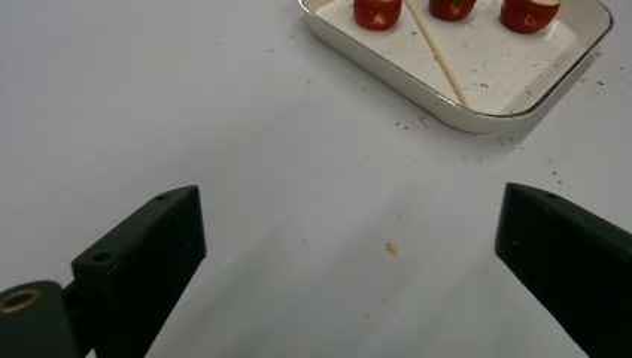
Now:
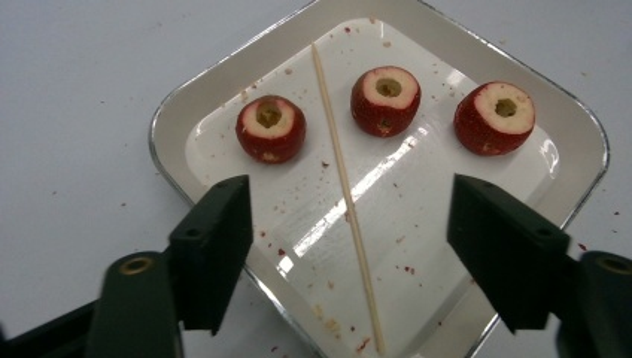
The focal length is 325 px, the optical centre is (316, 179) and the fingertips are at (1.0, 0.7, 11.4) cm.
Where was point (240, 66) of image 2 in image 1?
out of view
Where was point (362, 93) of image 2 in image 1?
out of view
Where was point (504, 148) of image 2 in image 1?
[540, 20]
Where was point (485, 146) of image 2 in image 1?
[526, 20]
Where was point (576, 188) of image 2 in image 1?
[581, 50]
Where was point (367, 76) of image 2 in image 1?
out of view
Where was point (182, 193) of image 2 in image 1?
[333, 26]
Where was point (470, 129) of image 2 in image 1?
[515, 8]
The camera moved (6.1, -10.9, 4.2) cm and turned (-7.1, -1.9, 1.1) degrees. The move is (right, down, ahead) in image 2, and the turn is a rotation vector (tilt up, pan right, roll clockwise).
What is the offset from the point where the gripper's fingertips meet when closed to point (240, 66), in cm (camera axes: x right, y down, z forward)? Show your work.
Match in image 1: out of view, so can't triangulate
Estimated depth ≈ 15.5 cm
Right of the camera = (x − centre x) × depth / focal length = (240 − 316) × 15.5 / 325 = -3.6 cm
Down from the camera = (y − centre y) × depth / focal length = (66 − 179) × 15.5 / 325 = -5.4 cm
From the fingertips = (right, down, depth) − fingertips = (-3.6, -5.4, 15.5) − (1.0, 0.7, 11.4) = (-4.6, -6.1, 4.1) cm
Between the fingers? no
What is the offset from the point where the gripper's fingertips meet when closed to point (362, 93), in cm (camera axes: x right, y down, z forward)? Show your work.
Match in image 1: out of view, so can't triangulate
Estimated depth ≈ 13.5 cm
Right of the camera = (x − centre x) × depth / focal length = (362 − 316) × 13.5 / 325 = 1.9 cm
Down from the camera = (y − centre y) × depth / focal length = (93 − 179) × 13.5 / 325 = -3.6 cm
From the fingertips = (right, down, depth) − fingertips = (1.9, -3.6, 13.5) − (1.0, 0.7, 11.4) = (0.9, -4.3, 2.1) cm
Between the fingers? no
